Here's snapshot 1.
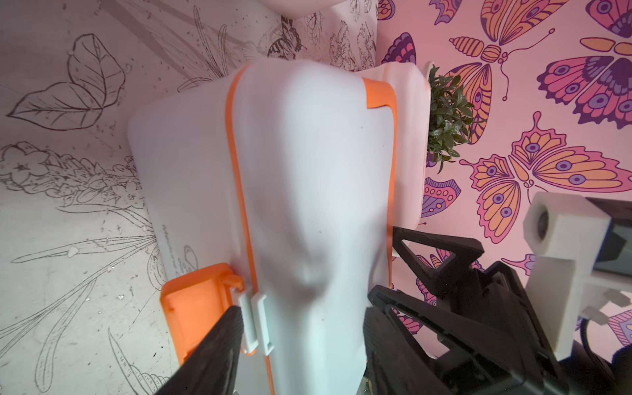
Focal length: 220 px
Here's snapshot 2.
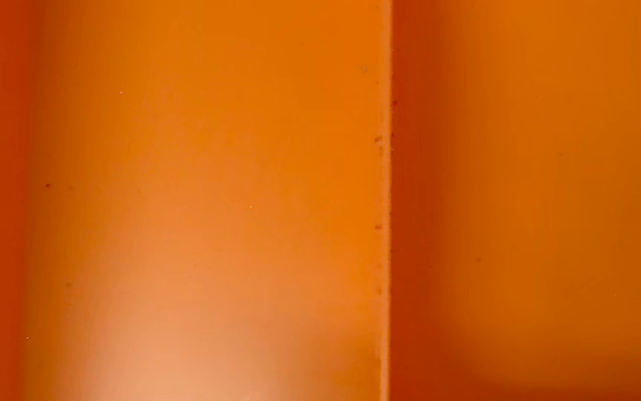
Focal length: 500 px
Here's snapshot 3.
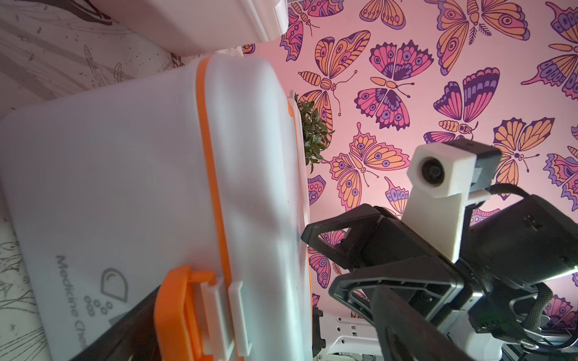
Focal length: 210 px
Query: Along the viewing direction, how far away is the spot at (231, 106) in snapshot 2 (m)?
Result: I'd estimate 0.103m.
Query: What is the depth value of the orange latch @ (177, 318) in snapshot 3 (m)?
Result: Around 0.066m.
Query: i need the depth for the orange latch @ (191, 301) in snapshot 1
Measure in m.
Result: Roughly 0.099m from the viewpoint.
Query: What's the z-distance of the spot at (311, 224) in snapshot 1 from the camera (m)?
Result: Close to 0.093m.
